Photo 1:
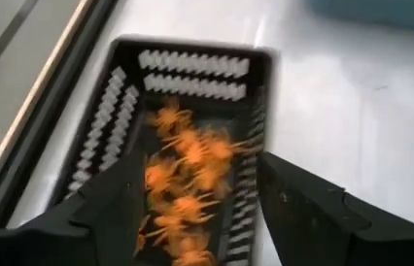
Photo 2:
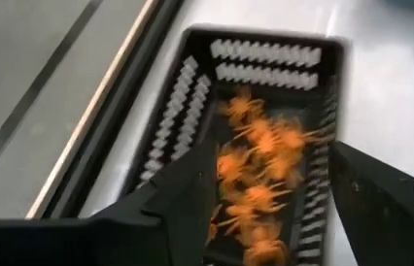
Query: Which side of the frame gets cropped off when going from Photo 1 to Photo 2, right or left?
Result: right
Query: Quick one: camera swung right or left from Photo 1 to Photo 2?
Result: left
